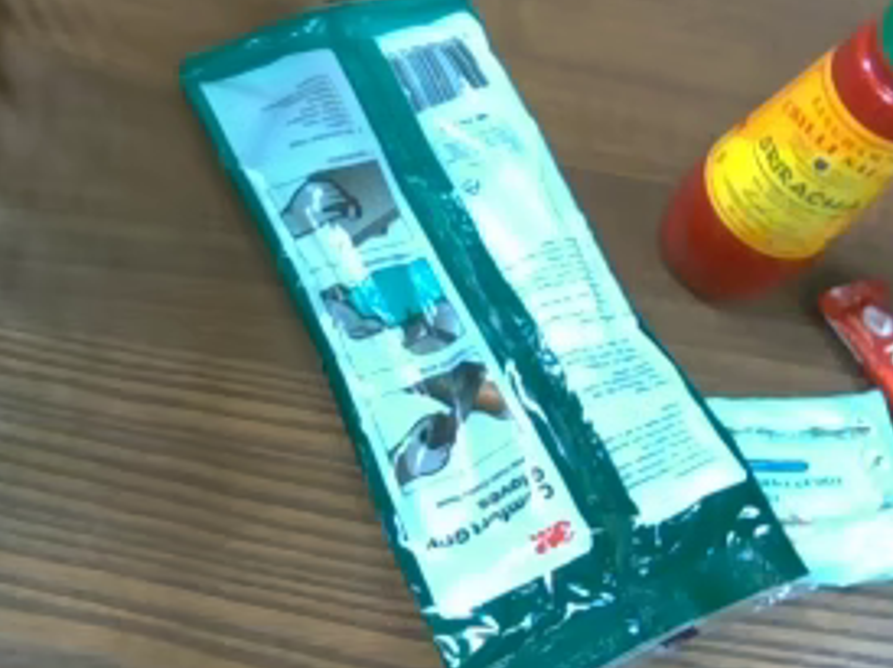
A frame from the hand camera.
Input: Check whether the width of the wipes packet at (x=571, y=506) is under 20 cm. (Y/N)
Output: Y
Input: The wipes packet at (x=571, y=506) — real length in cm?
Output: 29.4
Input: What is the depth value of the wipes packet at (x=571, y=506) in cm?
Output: 37.8
